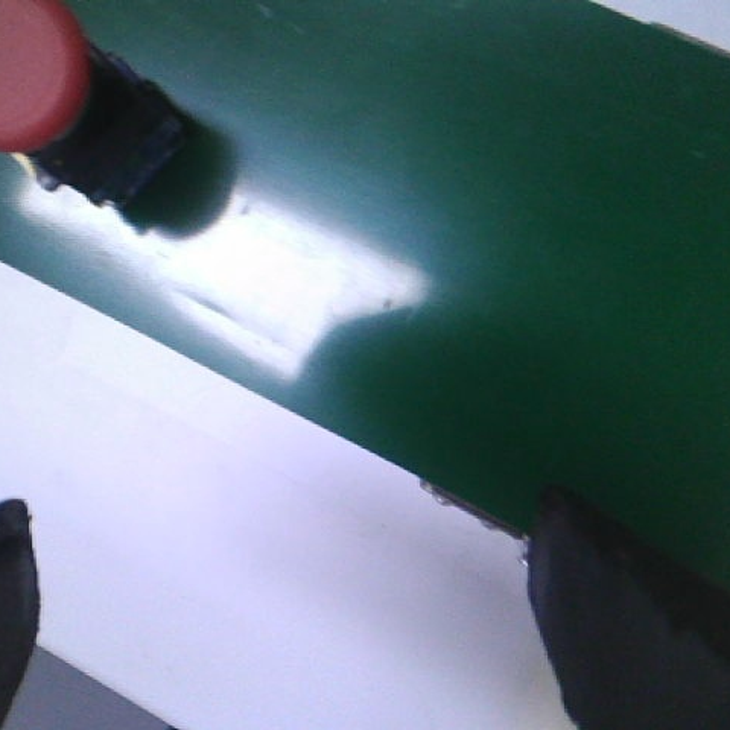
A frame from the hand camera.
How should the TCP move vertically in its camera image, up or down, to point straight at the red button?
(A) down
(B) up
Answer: B
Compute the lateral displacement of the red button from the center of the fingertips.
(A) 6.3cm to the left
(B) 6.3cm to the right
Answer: A
